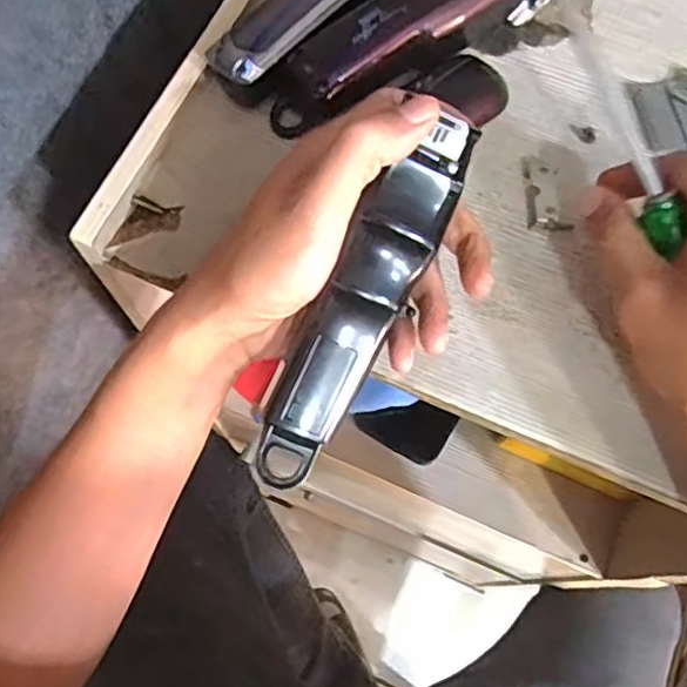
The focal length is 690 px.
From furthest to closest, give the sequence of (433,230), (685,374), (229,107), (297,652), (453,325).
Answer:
(297,652) → (229,107) → (453,325) → (433,230) → (685,374)

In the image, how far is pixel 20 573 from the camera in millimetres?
323

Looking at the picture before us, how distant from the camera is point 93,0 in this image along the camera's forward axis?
17.45 inches

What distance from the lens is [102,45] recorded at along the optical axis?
18.39 inches

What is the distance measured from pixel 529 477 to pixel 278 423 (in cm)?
34.4

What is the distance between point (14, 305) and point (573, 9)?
41.3cm

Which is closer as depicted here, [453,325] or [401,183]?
[401,183]

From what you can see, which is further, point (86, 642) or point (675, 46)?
point (675, 46)

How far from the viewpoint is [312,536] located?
3.762 ft

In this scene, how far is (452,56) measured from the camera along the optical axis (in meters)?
0.391

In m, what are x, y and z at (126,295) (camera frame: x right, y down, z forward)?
(-0.125, -0.028, 0.397)

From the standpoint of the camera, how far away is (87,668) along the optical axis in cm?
35.9

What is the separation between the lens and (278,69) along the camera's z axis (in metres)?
0.364

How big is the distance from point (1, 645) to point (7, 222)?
0.255m

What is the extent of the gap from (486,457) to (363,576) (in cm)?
61.3

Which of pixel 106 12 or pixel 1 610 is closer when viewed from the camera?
pixel 1 610

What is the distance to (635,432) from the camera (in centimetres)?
32.8

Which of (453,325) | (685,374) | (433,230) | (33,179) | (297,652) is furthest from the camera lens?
(297,652)

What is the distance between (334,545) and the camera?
1.137 m

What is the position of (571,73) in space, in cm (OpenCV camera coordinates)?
(13.0, -15.4, 39.6)

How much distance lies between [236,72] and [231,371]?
0.519 ft

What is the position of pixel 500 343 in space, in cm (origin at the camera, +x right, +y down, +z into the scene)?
(7.8, 0.0, 34.3)

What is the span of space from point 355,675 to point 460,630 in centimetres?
36.4
